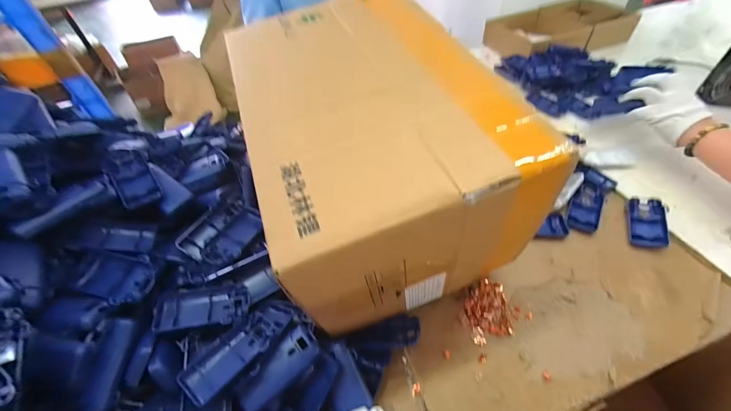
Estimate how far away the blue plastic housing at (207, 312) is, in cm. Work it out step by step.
Opposite edges: (153, 315), (249, 302)
Actual size ≈ 11.4 cm
Size in the image = √((249 − 153)² + (315 − 302)²) = 97 px
Focal length ≈ 310 px
Distance from the camera = focal length × actual size / size in the image = 310 × 11.4 / 97 = 36.4 cm
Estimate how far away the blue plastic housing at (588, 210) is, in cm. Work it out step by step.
Opposite edges: (591, 183), (579, 231)
Actual size ≈ 8.3 cm
Size in the image = √((591 − 579)² + (231 − 183)²) = 49 px
Distance from the camera = focal length × actual size / size in the image = 310 × 8.3 / 49 = 52.5 cm
